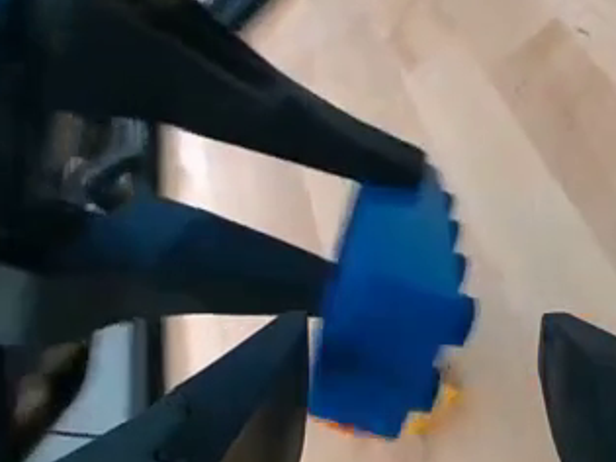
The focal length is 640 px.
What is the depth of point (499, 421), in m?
0.270
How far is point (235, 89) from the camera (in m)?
0.127
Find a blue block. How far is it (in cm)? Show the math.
Position in the image: (397, 308)
Opposite edges: (328, 282), (471, 323)
Apparent size = sqrt((471 - 328)^2 + (323 - 282)^2) = 149 px
Physical size ≈ 2.5 cm
Depth = focal length * physical size / apparent size = 640 * 2.5 / 149 = 10.7 cm
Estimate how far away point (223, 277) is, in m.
0.148
